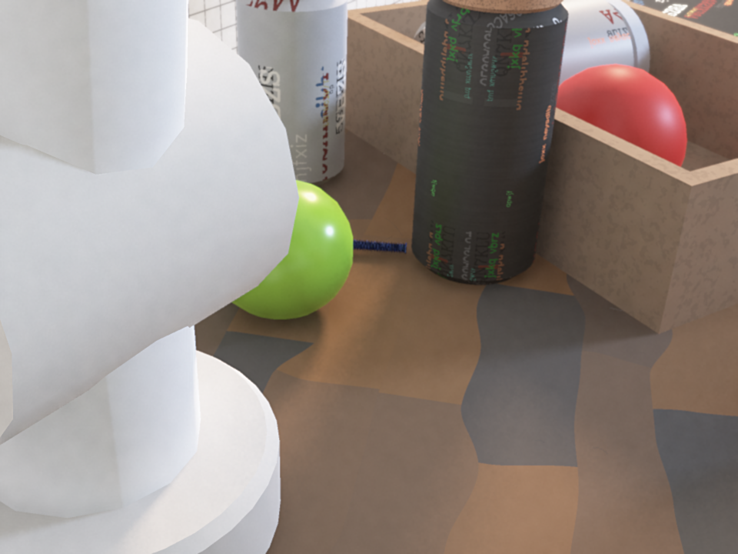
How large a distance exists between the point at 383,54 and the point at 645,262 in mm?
228

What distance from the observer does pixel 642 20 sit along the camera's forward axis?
65.0 cm

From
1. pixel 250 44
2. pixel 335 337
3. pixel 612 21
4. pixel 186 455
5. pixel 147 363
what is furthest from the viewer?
pixel 612 21

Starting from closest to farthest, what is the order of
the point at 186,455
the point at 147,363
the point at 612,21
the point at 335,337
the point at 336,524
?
the point at 147,363
the point at 186,455
the point at 336,524
the point at 335,337
the point at 612,21

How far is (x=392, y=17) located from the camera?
2.082 feet

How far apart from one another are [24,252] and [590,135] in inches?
12.01

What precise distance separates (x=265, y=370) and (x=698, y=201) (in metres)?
0.20

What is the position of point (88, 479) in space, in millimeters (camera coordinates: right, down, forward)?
(-81, 59, 278)

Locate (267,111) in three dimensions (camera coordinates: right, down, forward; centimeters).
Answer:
(-2.9, -4.7, 27.6)

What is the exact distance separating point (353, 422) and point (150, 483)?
10.8 centimetres

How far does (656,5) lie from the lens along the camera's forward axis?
37.96 inches

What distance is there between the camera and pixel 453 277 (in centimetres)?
46.9

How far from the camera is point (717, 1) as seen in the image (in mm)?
989

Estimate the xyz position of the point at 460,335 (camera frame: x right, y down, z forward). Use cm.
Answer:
(4.1, 2.6, 43.7)

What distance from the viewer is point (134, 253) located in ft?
0.78

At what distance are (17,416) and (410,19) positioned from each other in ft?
1.57

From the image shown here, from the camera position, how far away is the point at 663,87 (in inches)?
19.93

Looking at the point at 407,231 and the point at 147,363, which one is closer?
the point at 147,363

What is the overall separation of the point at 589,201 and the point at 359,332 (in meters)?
0.13

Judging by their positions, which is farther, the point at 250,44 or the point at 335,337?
the point at 250,44

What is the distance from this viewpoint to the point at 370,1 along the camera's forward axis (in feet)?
3.92

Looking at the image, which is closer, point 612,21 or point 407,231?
point 407,231

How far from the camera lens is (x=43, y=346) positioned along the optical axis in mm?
221
